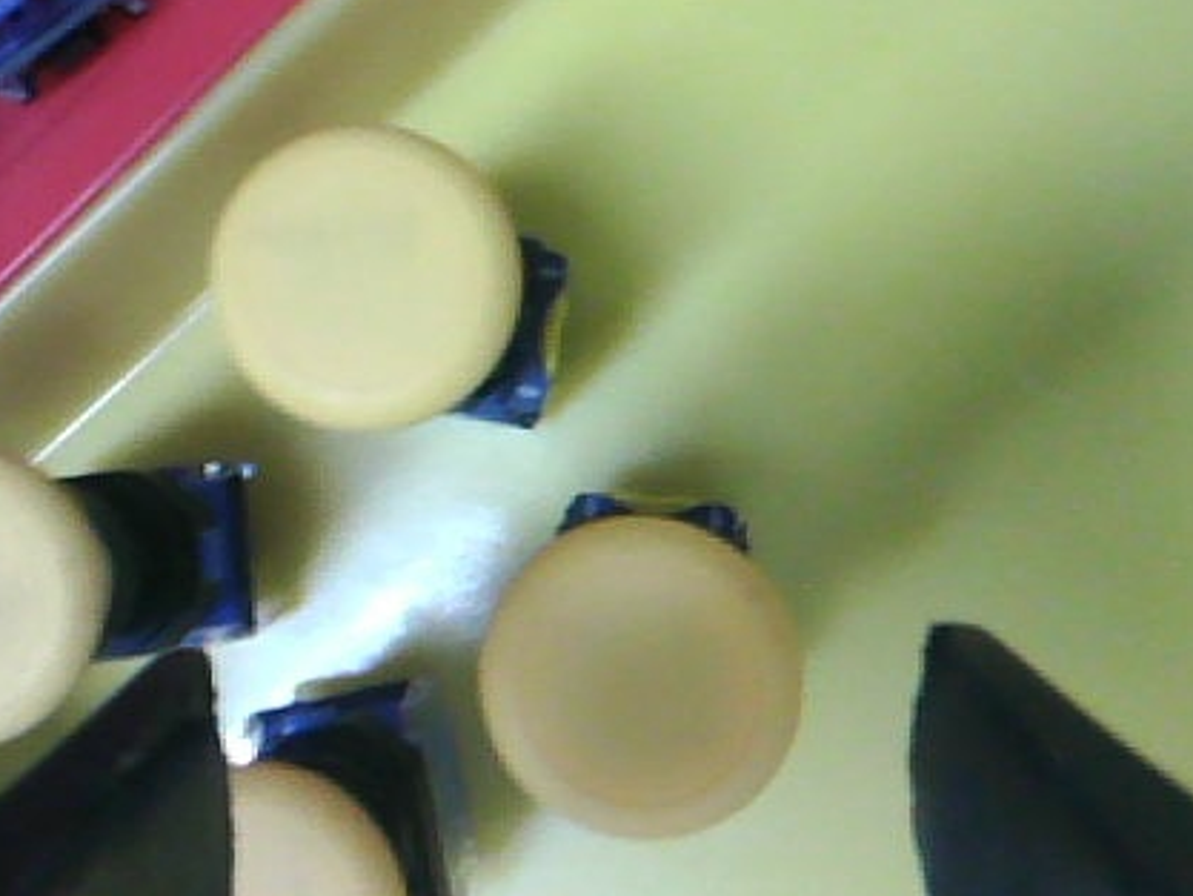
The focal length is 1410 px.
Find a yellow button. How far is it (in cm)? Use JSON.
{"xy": [370, 279], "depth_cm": 17.1}
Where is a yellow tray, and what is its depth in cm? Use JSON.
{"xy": [979, 87], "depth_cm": 24.0}
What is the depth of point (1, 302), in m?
0.222
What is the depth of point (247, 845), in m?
0.170
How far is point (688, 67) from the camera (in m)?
0.245
